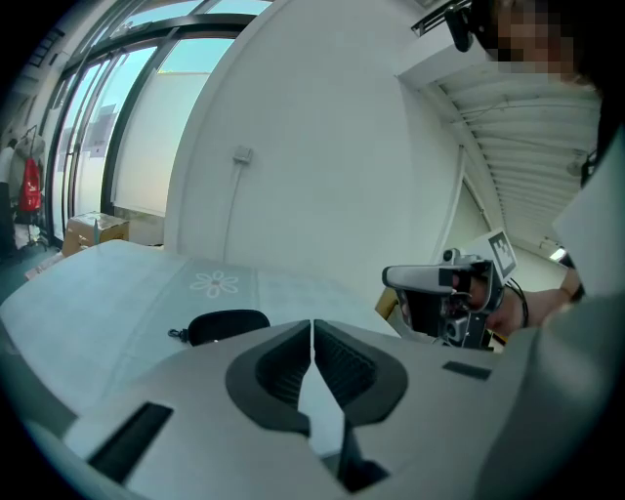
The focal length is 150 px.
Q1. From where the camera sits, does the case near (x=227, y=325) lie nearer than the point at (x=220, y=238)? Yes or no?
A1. Yes

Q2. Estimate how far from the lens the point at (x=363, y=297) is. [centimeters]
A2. 118.4

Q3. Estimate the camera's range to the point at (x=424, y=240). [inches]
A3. 47.6

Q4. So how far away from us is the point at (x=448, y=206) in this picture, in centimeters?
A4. 119.8

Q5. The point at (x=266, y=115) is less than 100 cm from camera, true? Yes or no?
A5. Yes

